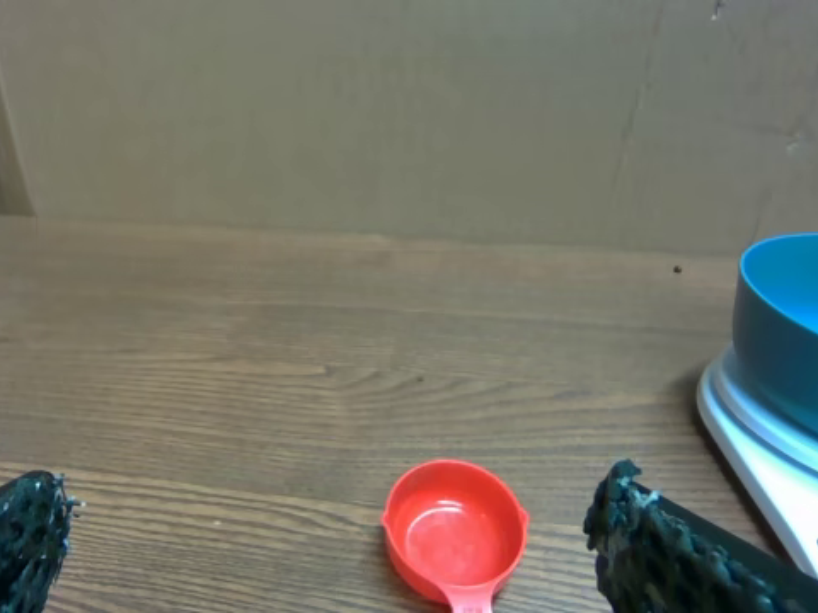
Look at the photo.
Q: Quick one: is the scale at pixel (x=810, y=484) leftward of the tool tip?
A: no
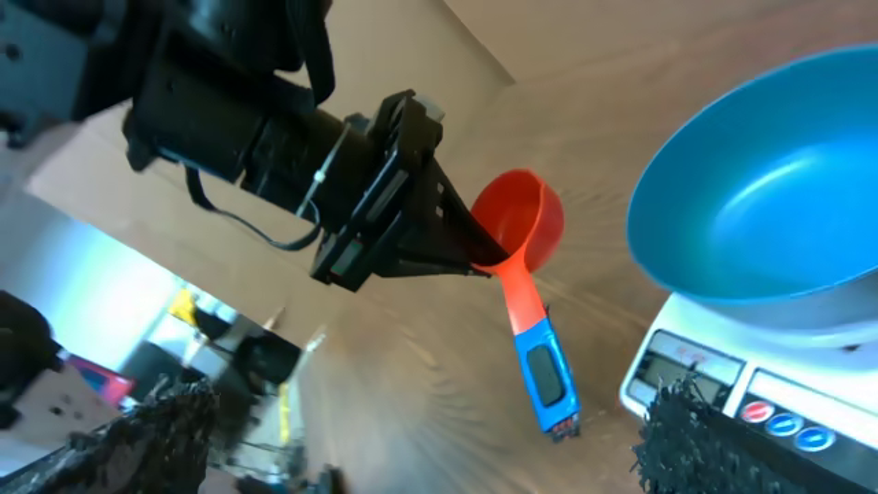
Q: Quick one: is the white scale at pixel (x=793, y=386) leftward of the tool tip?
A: no
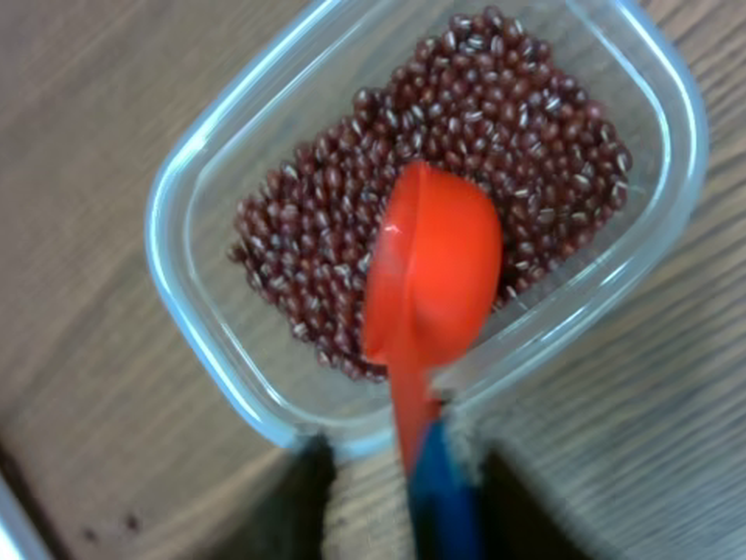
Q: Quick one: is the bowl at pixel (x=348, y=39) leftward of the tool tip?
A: yes
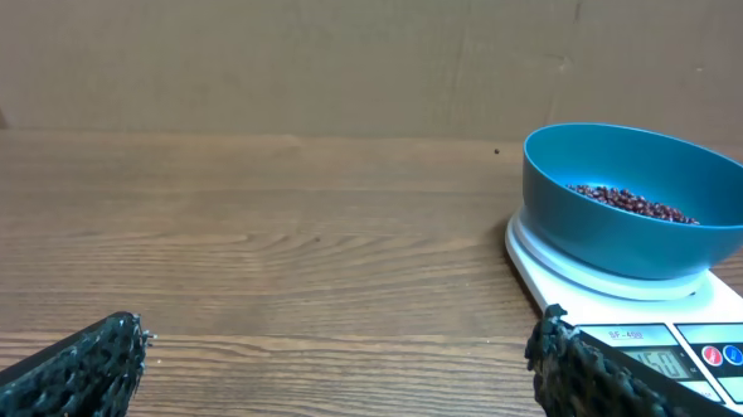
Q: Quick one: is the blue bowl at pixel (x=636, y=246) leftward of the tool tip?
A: no
